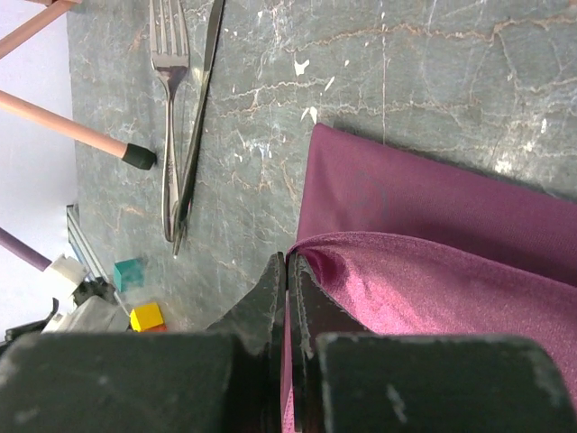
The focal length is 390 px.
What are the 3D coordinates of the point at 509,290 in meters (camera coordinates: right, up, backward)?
(0.072, -0.024, -0.125)

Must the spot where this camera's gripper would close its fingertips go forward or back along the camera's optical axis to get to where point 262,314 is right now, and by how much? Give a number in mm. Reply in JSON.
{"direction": "back", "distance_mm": 61}

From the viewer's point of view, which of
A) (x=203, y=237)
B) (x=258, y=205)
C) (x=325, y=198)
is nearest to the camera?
(x=325, y=198)

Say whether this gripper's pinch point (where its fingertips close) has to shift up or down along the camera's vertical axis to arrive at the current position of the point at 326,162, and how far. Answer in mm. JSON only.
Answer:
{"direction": "up", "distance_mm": 42}

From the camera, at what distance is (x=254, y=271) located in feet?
0.846

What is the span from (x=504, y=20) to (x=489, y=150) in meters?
0.041

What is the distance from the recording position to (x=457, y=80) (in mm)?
137

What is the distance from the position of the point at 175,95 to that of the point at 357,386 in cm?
30.9

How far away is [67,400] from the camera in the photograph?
0.102ft

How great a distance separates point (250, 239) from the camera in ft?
0.840

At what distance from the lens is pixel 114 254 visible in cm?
52.1

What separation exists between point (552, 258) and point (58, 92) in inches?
27.72

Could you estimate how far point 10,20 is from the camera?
0.550 meters

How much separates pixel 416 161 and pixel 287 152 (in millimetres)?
85

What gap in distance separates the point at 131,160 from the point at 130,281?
0.153 metres

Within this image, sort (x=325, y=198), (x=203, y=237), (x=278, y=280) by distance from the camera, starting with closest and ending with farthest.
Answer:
(x=278, y=280) < (x=325, y=198) < (x=203, y=237)

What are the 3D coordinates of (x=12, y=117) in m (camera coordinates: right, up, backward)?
(-0.429, 0.154, -0.606)

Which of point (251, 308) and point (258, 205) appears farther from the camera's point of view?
point (258, 205)

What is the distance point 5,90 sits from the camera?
58.2cm

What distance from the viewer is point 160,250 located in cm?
38.5

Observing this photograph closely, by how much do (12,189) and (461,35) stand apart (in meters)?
0.740

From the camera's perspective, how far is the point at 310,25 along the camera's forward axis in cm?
18.7

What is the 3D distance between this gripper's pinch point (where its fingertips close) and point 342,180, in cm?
4.8

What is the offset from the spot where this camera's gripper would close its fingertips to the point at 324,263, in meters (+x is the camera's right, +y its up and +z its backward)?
(0.016, -0.004, -0.027)

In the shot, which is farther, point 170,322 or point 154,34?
point 170,322

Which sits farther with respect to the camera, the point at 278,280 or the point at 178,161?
the point at 178,161

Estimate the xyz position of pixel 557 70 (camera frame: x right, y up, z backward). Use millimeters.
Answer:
(79, 43, -113)
